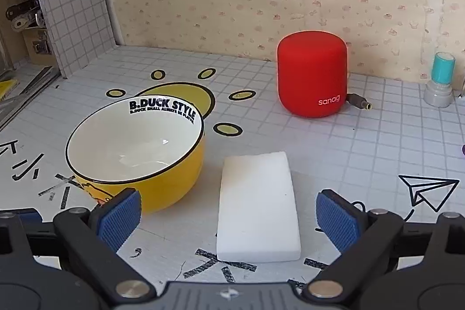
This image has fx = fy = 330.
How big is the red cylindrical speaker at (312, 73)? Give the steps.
Physical size ≈ 9.7 cm
Edges: (312, 31), (312, 117)
Size in the image = 117 − 31 = 86 px
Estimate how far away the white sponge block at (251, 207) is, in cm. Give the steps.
Physical size ≈ 5.8 cm
Edges: (219, 210), (295, 205)
Size in the image = √((295 − 219)² + (210 − 205)²) = 76 px
Distance = focal length × physical size ÷ size in the image = 330 × 5.8 ÷ 76 = 25.2 cm
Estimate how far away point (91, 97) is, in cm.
44.8
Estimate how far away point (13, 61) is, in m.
0.599
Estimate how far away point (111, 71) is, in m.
0.515
